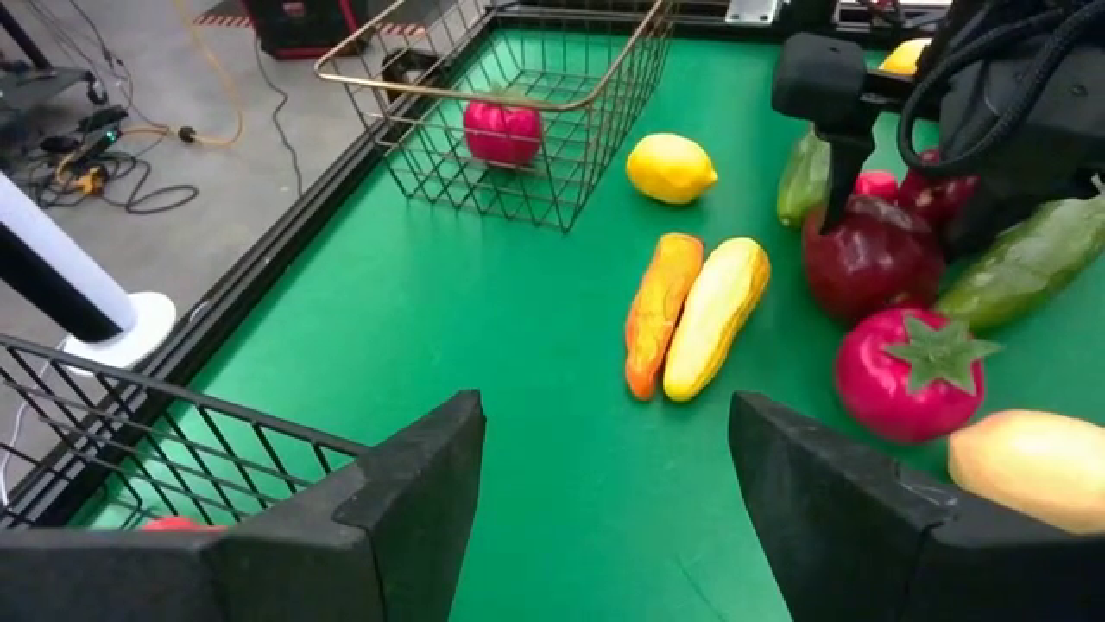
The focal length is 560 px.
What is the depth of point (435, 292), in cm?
41.9
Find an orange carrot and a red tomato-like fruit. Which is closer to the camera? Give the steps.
Orange carrot: pixel (677, 258), depth ≈ 37.3 cm
Red tomato-like fruit: pixel (910, 389), depth ≈ 26.9 cm
Depths: 26.9 < 37.3
Closer to the camera: red tomato-like fruit
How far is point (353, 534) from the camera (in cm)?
5.6
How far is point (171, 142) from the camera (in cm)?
235.0
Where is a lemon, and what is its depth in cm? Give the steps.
Pixel: (669, 166)
Edges: (634, 150), (708, 187)
Apparent size = √((708 - 634)² + (187 - 150)²) = 83 px
Physical size ≈ 6.4 cm
Distance = focal length · physical size / apparent size = 560 · 6.4 / 83 = 43.2 cm
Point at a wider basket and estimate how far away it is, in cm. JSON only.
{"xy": [574, 68], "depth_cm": 61.5}
